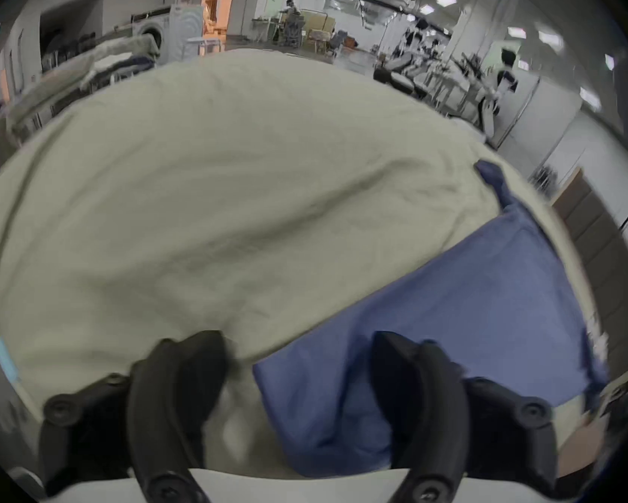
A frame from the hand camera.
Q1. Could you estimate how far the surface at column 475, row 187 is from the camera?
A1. 26 cm

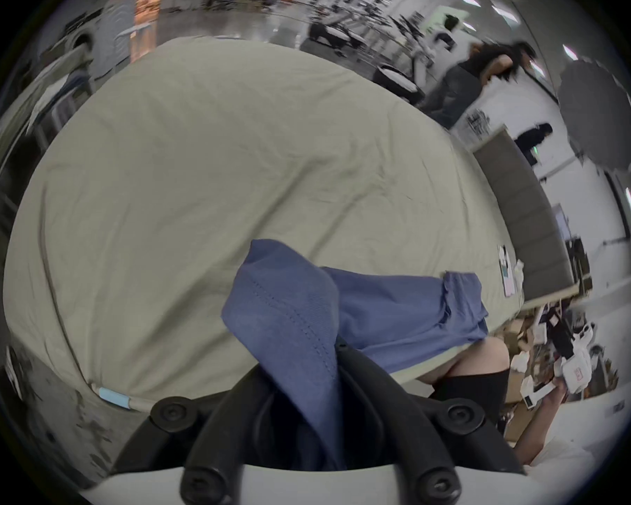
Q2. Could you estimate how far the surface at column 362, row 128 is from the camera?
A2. 48 cm

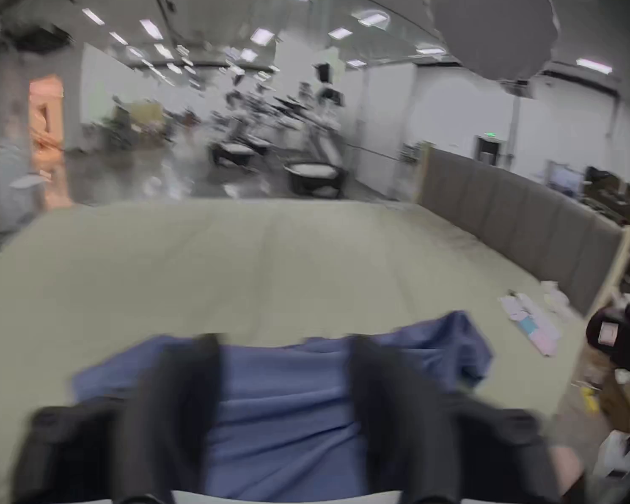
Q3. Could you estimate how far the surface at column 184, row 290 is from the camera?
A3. 43 cm

